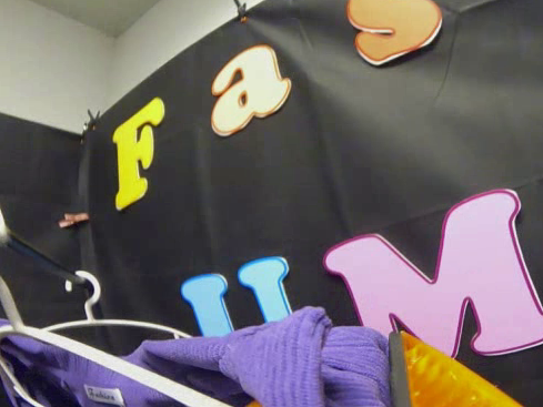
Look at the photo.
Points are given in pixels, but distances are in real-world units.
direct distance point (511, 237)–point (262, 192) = 47.3 centimeters
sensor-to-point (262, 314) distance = 68.5 centimeters
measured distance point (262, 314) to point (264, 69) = 60.9 centimeters
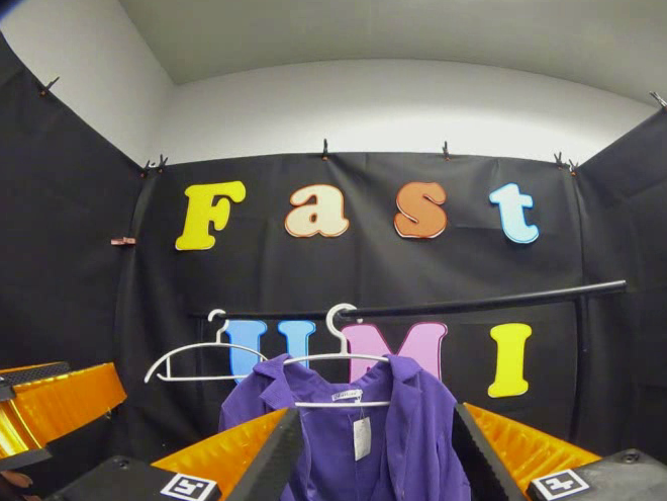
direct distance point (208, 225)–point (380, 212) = 65.4 centimeters
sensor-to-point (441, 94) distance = 180.5 centimeters
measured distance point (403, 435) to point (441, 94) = 211.7 centimeters
